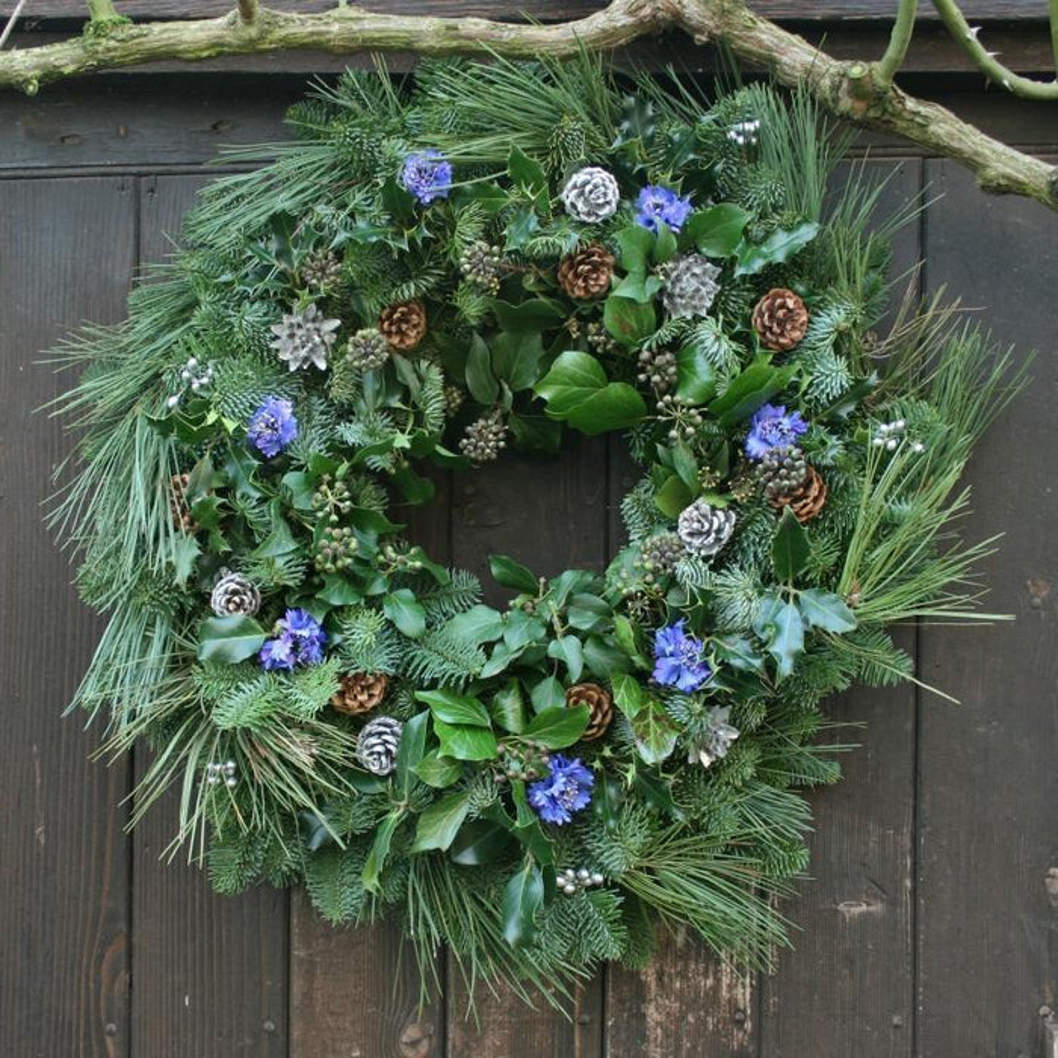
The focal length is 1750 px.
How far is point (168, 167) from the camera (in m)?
1.089
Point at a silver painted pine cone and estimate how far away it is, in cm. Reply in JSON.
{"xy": [380, 744], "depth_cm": 97.9}
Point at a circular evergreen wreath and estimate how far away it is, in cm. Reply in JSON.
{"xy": [470, 360], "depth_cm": 101.3}
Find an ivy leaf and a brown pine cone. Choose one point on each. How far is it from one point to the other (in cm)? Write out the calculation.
Ivy leaf: pixel (588, 395), depth ≈ 98.4 cm
Brown pine cone: pixel (780, 319), depth ≈ 97.5 cm
Difference in the image plane ≈ 11.5 cm
Depth difference = 98.4 - 97.5 = 0.9 cm
Total distance = √(difference in the image plane² + depth difference²) = √(11.5² + 0.9²) = 11.5 cm
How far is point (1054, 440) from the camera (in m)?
1.075
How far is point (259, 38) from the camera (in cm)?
98.9
